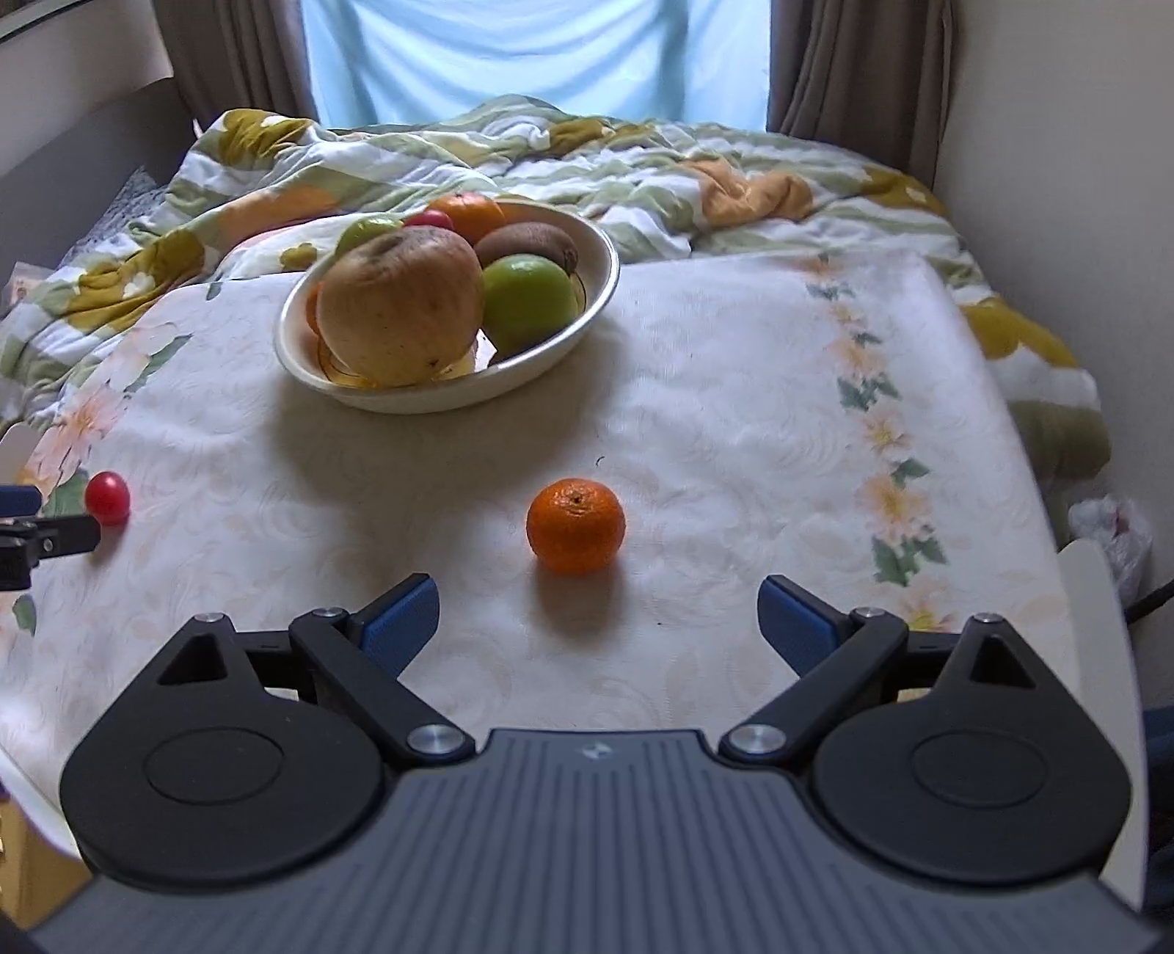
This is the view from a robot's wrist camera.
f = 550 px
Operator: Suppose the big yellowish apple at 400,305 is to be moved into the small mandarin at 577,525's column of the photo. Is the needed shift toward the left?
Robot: no
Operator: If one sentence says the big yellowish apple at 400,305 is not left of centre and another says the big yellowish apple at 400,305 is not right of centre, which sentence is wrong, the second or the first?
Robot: the first
